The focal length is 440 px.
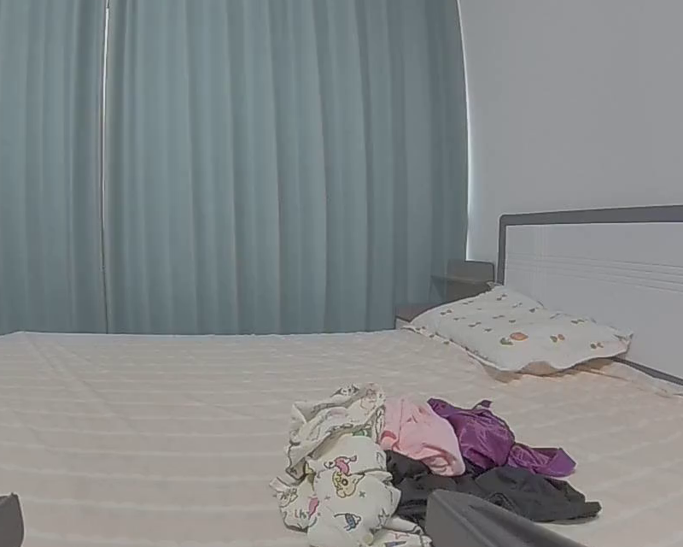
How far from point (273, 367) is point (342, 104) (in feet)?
4.285

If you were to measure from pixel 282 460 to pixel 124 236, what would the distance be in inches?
57.54

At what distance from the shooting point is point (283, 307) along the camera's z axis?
6.537ft

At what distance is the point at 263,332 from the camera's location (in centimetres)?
196.2

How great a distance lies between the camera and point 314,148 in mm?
1971

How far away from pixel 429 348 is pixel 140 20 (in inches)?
72.30

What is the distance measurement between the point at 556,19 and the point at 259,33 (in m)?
1.224

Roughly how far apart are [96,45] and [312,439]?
1.950 meters

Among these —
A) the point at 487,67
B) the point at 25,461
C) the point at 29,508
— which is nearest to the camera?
the point at 29,508

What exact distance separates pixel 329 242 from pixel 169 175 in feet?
2.551

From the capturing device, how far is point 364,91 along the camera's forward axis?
2.019 meters

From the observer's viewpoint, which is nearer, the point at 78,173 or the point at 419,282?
the point at 78,173

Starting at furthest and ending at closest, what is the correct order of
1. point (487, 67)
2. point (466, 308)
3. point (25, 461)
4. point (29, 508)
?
point (487, 67) → point (466, 308) → point (25, 461) → point (29, 508)

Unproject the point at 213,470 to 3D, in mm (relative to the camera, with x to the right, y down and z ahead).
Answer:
(-188, 307, 629)

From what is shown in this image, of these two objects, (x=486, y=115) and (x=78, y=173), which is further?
(x=486, y=115)

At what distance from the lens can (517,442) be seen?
78.8 cm

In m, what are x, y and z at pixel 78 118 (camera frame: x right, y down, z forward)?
(-1.132, -0.712, 1.670)

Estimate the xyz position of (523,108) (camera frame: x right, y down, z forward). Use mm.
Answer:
(748, -647, 1730)

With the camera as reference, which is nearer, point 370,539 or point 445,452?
point 370,539

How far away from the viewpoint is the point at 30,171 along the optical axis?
1.632 m

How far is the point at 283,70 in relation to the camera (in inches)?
74.96

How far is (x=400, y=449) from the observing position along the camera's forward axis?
0.630m

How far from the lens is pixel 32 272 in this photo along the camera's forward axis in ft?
5.482
